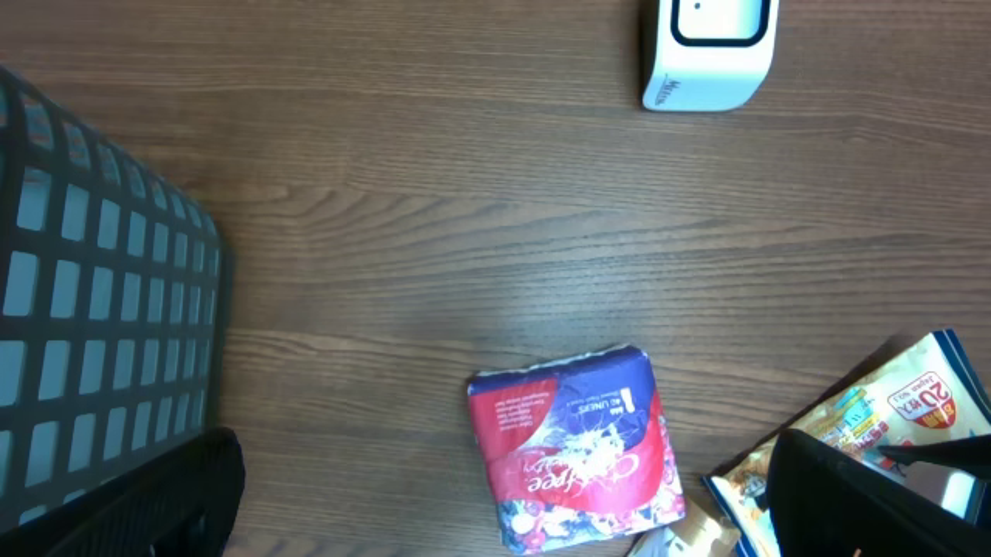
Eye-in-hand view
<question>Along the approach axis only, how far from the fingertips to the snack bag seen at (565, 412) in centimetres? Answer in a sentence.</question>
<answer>To be level with the snack bag seen at (565, 412), the gripper must still advance 20.4 cm.</answer>
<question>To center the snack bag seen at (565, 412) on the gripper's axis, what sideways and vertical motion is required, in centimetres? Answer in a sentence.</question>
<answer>The gripper should go 4.8 cm to the right and 16.6 cm down.</answer>
